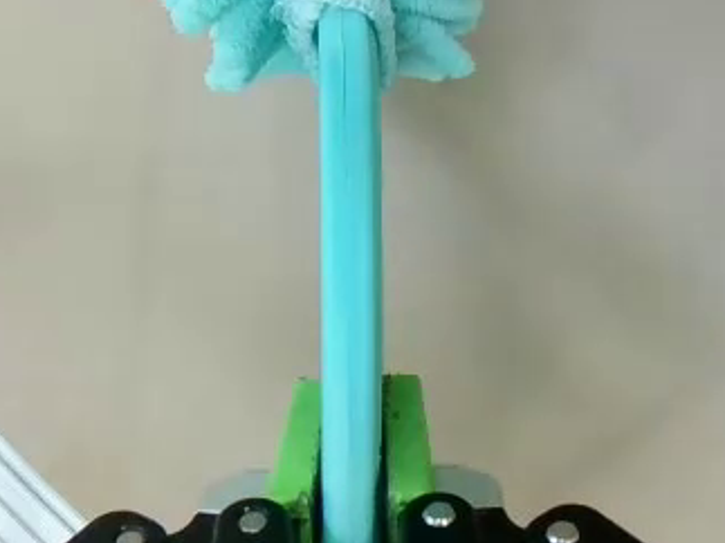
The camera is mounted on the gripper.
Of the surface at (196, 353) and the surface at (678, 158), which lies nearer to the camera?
surface at (678, 158)
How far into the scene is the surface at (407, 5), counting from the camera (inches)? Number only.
5.4
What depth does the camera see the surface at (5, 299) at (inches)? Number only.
13.8
